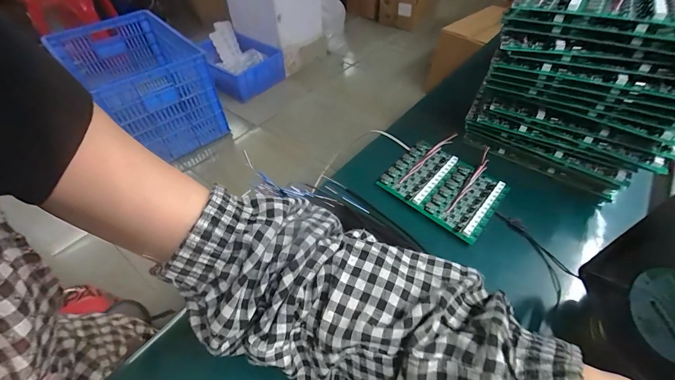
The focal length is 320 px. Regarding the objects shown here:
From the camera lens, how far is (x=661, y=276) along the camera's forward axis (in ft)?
0.690

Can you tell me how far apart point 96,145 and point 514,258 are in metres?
0.367

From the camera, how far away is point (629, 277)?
23.6 cm

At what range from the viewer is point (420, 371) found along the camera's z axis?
16.6 centimetres

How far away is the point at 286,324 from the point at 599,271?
0.258m

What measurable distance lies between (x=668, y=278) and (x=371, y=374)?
0.203 m

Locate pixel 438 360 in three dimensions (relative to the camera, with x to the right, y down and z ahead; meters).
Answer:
(0.054, 0.092, 0.169)

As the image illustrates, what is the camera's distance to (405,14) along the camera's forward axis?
6.998 ft

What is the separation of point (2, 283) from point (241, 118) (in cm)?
157.4

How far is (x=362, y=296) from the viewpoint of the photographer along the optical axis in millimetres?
200

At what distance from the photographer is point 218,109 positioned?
142.2 cm

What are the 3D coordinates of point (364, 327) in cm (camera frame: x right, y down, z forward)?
(1.6, 8.0, 18.4)

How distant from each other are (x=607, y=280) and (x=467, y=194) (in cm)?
14.9

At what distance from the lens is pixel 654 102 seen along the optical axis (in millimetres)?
285

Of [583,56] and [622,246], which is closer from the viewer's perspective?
[622,246]

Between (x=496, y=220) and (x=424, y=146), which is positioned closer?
(x=496, y=220)

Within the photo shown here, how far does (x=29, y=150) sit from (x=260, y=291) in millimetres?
146

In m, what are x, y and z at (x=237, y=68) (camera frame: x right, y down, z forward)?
(-0.526, -0.642, 1.662)

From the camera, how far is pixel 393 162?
403 millimetres

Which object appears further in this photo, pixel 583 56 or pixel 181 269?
pixel 583 56

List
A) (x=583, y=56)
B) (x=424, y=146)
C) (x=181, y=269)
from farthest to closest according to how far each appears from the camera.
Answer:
1. (x=424, y=146)
2. (x=583, y=56)
3. (x=181, y=269)

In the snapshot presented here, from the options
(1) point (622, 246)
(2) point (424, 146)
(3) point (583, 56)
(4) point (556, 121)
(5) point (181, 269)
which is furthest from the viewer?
(2) point (424, 146)

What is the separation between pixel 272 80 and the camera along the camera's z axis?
5.746 ft
